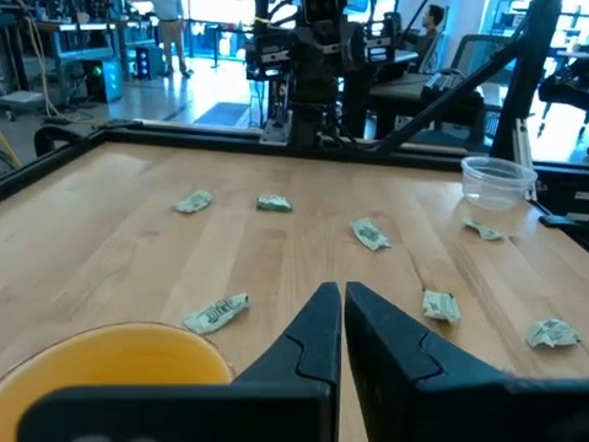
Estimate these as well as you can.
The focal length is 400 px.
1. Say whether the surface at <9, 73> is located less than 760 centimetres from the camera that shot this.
yes
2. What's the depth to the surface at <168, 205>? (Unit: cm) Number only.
50.8
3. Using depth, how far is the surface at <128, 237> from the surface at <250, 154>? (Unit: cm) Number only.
33.6
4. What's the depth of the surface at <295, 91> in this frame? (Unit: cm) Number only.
68.1
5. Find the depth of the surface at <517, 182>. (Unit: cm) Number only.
55.1
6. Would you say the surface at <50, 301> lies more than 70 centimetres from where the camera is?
no
